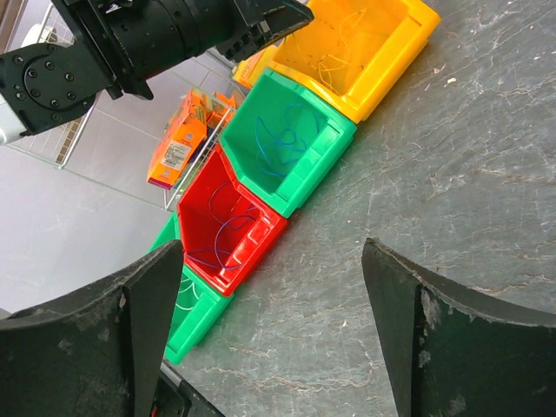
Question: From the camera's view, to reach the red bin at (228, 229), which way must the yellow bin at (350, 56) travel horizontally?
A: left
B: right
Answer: A

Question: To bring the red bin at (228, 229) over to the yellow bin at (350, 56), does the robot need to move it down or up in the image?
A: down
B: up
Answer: B

